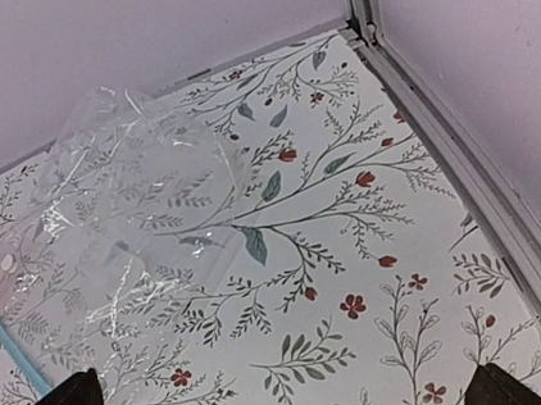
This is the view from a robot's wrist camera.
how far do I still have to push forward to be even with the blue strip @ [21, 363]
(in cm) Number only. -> 14.8
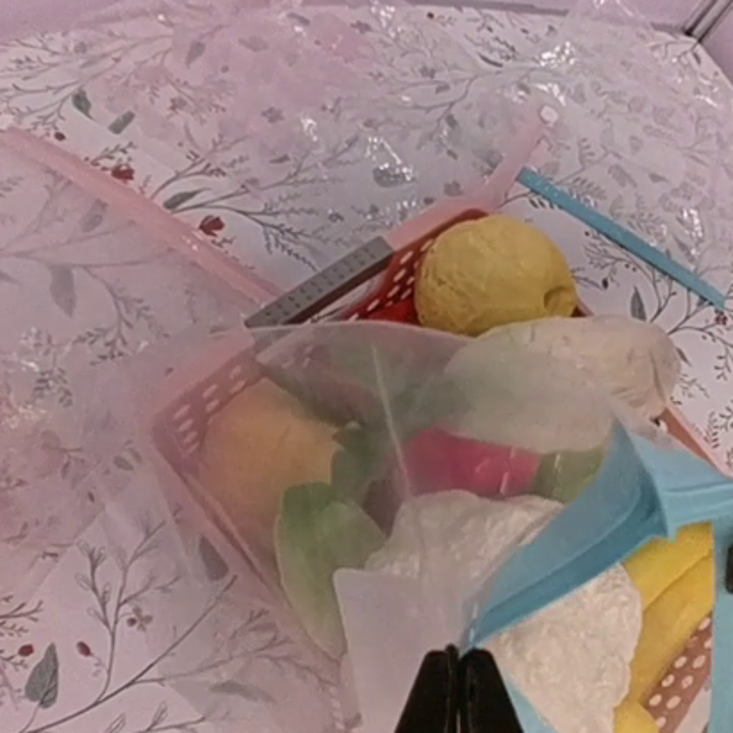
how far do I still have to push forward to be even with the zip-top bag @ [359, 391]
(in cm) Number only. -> 14.4
